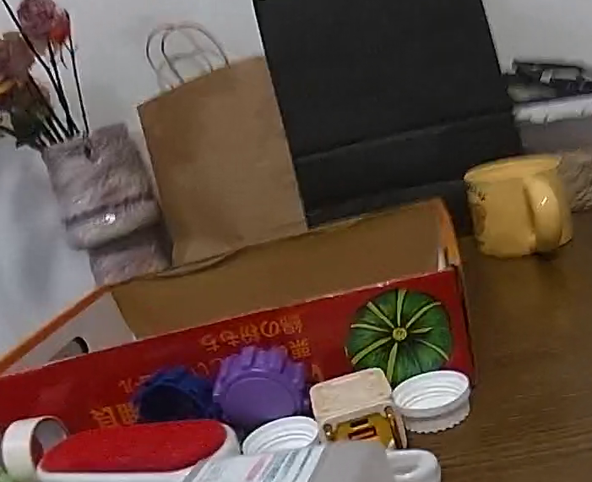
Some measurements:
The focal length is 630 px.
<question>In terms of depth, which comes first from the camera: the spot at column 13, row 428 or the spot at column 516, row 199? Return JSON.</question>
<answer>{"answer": "spot at column 13, row 428"}</answer>
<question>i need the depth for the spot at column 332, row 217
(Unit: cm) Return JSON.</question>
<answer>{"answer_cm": 72.1}</answer>
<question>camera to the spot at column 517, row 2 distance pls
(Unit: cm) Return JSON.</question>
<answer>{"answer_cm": 71.3}</answer>
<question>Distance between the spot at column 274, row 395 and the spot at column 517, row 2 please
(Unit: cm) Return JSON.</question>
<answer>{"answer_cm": 61.5}</answer>
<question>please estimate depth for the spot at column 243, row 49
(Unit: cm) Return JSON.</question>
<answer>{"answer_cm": 81.2}</answer>
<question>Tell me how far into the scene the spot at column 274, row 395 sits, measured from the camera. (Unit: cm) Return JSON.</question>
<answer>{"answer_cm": 32.5}</answer>
